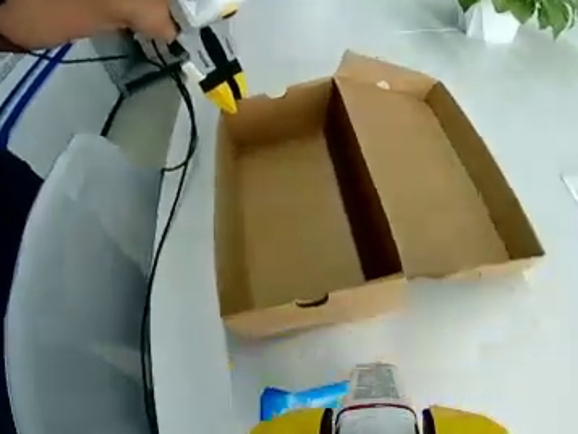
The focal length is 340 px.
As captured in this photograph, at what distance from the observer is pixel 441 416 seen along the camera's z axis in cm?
8.5

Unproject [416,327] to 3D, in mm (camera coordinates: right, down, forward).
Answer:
(123, 109, 303)

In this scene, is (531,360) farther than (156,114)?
No

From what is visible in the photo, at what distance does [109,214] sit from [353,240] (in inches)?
13.23

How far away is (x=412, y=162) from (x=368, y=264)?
4.68 inches

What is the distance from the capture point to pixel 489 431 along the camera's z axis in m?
0.068

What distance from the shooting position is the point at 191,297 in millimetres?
387

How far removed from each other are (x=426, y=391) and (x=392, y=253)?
136 millimetres

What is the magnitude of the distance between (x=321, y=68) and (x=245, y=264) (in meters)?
0.405

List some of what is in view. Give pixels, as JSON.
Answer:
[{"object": "grey chair", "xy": [68, 314]}, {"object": "black cable", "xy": [159, 246]}]

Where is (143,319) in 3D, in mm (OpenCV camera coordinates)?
(-189, 119, 388)

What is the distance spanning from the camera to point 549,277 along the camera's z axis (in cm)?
28.9

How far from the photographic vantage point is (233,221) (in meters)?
0.380

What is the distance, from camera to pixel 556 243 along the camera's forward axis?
12.12 inches

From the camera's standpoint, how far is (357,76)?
42.1 centimetres

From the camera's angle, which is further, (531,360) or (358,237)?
(358,237)

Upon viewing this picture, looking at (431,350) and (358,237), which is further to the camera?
(358,237)

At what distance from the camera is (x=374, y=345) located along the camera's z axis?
1.000 feet
